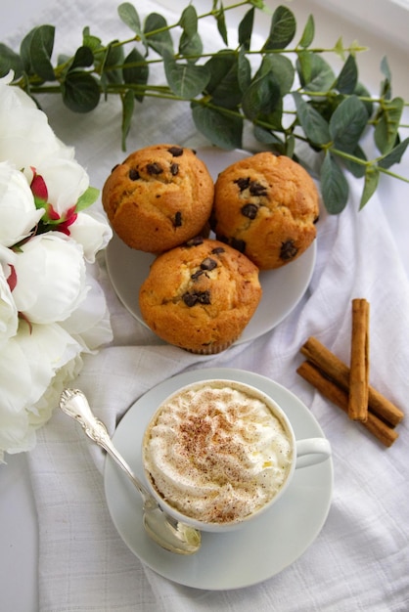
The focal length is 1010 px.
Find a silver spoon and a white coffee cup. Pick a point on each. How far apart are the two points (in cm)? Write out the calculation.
Silver spoon: pixel (152, 510), depth: about 62.3 cm
White coffee cup: pixel (222, 454), depth: about 59.9 cm
Difference in the image plane: about 5.7 cm
Depth difference = 62.3 - 59.9 = 2.4 cm
Total distance = sqrt(difference in the image plane^2 + depth difference^2) = sqrt(5.7^2 + 2.4^2) = 6.2 cm
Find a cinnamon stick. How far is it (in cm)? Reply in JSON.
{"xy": [359, 362], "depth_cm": 67.6}
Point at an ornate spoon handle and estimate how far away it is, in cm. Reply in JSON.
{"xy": [96, 431], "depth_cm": 63.0}
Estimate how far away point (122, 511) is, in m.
0.632
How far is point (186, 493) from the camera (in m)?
0.598
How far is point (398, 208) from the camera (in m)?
0.732
